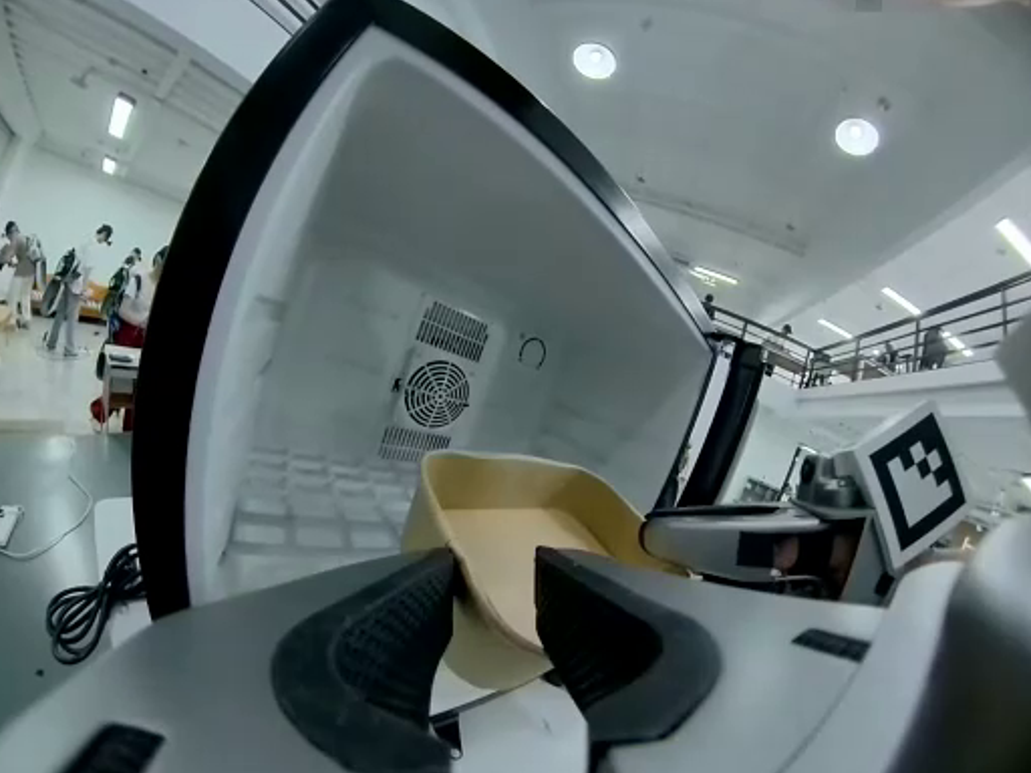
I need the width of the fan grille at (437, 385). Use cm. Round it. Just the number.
7

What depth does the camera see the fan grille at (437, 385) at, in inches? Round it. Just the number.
13

